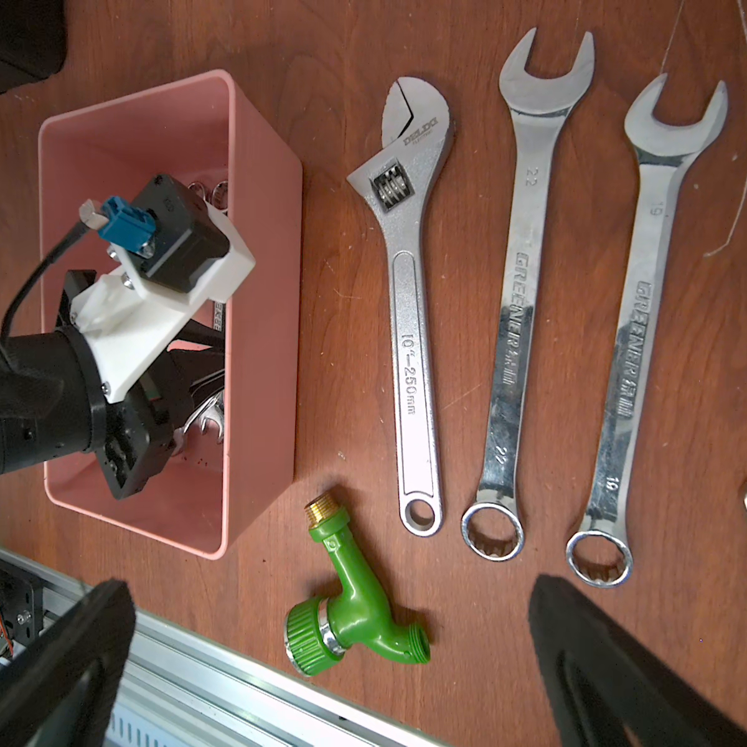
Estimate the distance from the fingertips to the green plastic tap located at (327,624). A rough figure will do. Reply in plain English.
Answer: The straight-line distance between the gripper tips and the green plastic tap located at (327,624) is 7 inches.
